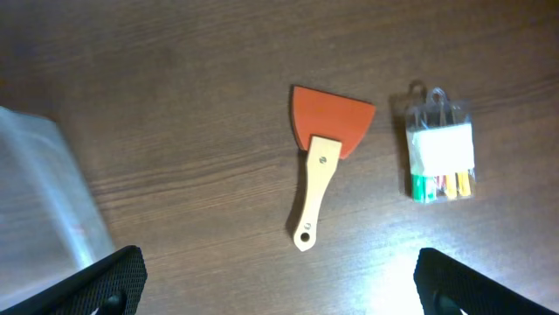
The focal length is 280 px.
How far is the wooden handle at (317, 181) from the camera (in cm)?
31.9
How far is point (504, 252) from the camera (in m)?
0.34
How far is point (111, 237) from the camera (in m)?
0.33
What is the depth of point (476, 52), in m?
0.34
